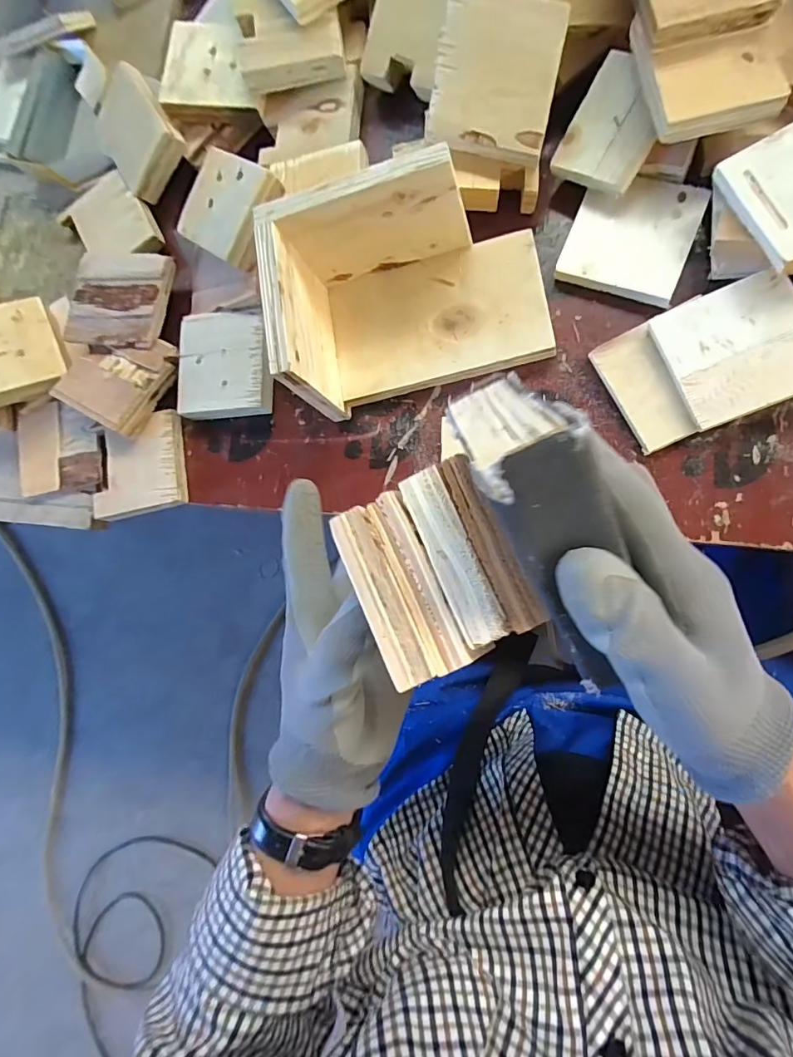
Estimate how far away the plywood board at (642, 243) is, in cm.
35.9
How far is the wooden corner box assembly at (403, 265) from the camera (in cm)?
34.1
